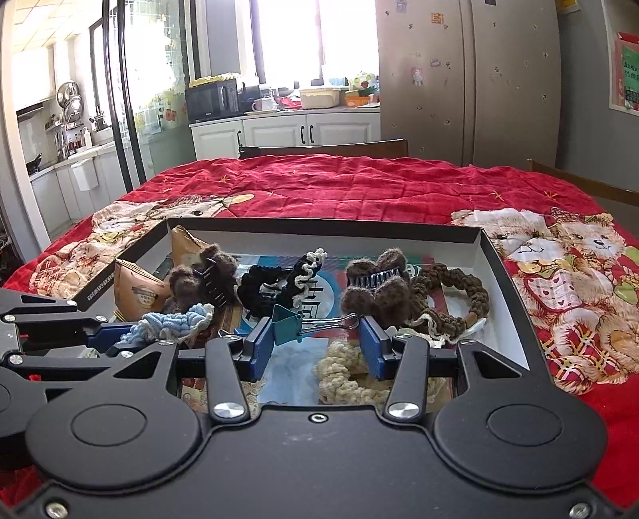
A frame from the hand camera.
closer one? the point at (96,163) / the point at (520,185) point at (520,185)
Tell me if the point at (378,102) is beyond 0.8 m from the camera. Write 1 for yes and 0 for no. 1
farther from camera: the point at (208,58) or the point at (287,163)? point at (208,58)
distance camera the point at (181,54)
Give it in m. 1.79
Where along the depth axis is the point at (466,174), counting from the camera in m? 0.48
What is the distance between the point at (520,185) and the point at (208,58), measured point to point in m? 2.46
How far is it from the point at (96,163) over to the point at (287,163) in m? 2.59
